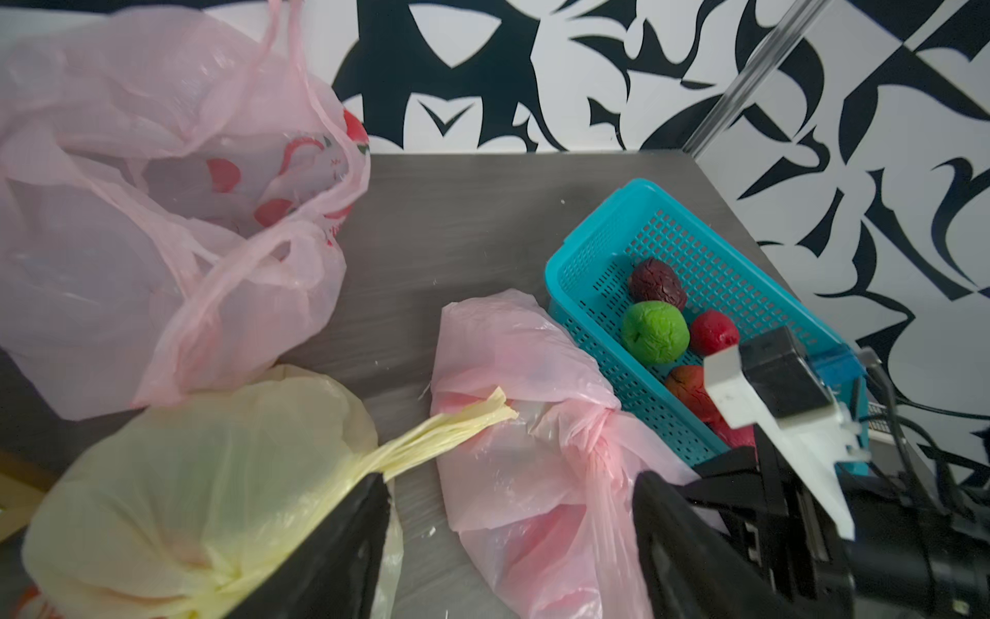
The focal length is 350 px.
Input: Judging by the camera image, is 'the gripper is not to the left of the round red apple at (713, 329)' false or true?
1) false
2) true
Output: 1) false
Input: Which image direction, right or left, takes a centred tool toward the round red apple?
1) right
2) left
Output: 1) right
